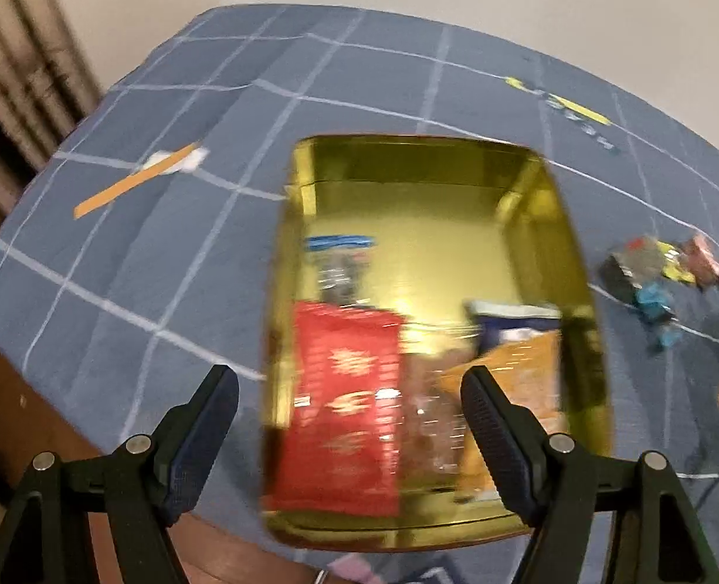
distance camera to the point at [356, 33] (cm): 37
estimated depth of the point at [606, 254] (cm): 24
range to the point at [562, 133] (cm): 30
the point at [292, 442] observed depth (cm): 15
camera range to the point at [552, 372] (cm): 16
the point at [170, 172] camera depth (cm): 27
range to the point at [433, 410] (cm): 18
